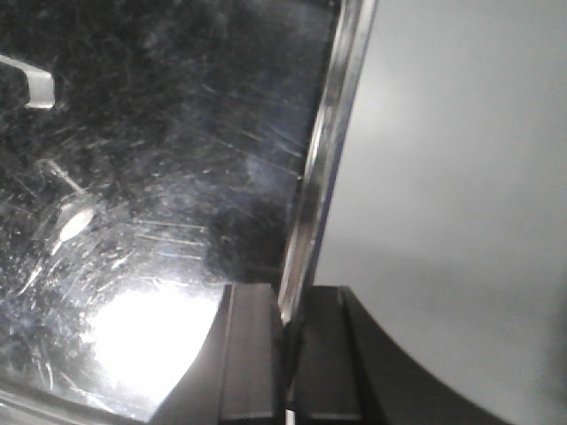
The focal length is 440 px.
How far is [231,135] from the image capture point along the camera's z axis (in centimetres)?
13.7

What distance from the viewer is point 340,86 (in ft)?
0.45

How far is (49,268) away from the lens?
0.15 metres

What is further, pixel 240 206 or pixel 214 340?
pixel 240 206

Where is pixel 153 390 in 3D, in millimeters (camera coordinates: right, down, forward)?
(-42, 63, 142)

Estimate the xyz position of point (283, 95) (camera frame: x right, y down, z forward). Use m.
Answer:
(0.000, -0.032, 0.135)

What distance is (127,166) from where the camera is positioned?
0.458 ft

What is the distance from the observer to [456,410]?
0.06 metres

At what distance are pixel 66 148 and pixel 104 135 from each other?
0.045ft

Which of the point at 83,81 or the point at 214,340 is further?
the point at 83,81

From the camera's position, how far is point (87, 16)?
0.14 meters

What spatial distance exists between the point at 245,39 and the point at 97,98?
51 millimetres

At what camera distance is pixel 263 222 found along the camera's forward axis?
0.449 ft

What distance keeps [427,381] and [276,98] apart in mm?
92

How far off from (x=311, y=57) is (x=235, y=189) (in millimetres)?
47

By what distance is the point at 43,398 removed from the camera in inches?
5.77

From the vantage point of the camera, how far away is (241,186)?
0.14 m

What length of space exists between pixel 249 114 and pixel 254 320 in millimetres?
68

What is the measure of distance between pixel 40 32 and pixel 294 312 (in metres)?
0.12

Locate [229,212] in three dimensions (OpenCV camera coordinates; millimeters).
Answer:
(-17, 5, 138)

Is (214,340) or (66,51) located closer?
(214,340)
